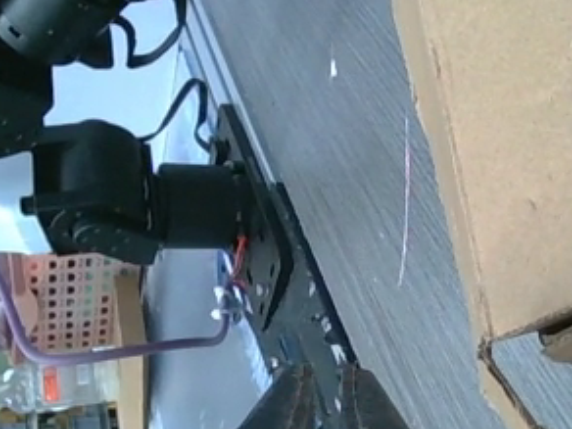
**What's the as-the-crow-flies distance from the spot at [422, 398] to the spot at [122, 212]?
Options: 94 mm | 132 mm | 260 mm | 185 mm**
260 mm

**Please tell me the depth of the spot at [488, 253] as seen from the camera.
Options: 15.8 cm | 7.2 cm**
15.8 cm

